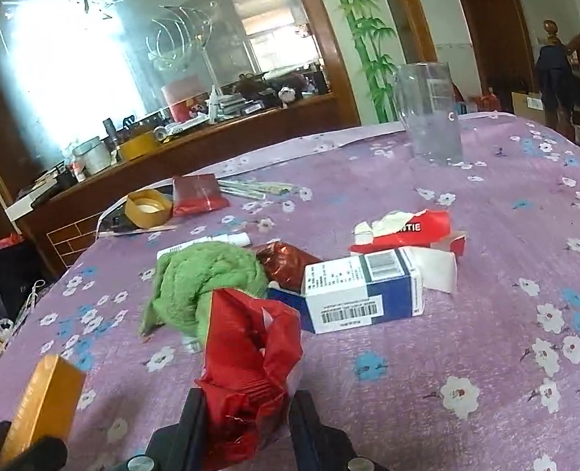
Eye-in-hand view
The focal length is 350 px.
The tape roll at pixel (148,206) and the blue-white carton at pixel (360,285): which of them is farther from the lens?
[1] the tape roll [2] the blue-white carton
[1]
The red packet at pixel (199,195) is further than the red-and-white wrapper at pixel (411,226) by how much?
[1] 63cm [2] 30cm [3] 131cm
[2]
From the camera, how far is the table at pixel (508,370)?
[1] 16cm [2] 10cm
[1]
I need to know which is nearer the camera, the orange box at pixel (49,399) or point (202,267).
[1] the orange box at pixel (49,399) [2] point (202,267)
[1]
Work out which of point (461,190) and the crumpled red wrapper at pixel (247,365) is closer to the camera.
[1] point (461,190) [2] the crumpled red wrapper at pixel (247,365)
[2]
Estimate the distance that separates point (506,309) and the table at pixel (508,370).
[1] 5cm [2] 2cm
[1]
